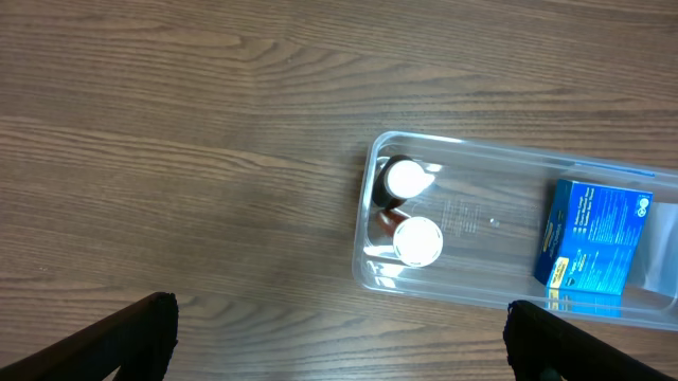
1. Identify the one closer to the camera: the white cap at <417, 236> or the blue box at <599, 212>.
white cap
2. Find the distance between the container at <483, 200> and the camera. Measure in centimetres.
38.1
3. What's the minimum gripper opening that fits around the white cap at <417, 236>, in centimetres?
3.3
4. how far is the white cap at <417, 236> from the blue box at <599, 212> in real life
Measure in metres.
0.234
